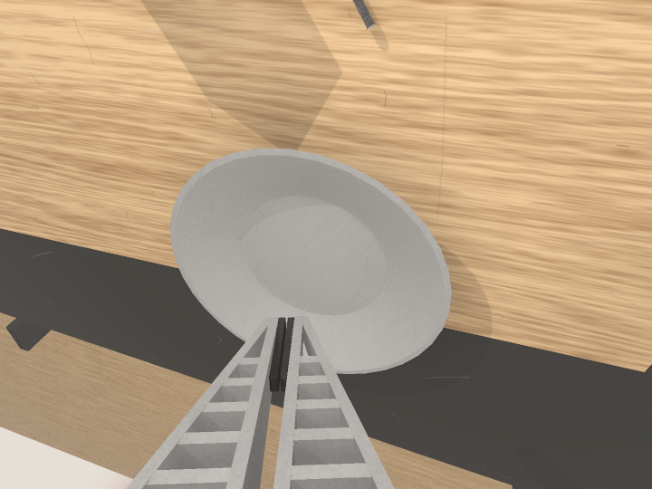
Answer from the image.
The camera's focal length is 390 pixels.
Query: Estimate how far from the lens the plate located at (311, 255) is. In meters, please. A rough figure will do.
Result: About 0.21 meters.
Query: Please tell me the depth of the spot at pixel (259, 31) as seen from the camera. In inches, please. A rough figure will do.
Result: About 6 inches.
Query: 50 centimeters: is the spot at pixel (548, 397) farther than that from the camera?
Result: Nope.
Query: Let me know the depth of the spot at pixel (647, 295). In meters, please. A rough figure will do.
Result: About 0.18 meters.
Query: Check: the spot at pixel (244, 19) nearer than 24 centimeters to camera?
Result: Yep.
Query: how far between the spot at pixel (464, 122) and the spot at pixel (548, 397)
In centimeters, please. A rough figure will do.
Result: About 18 centimeters.
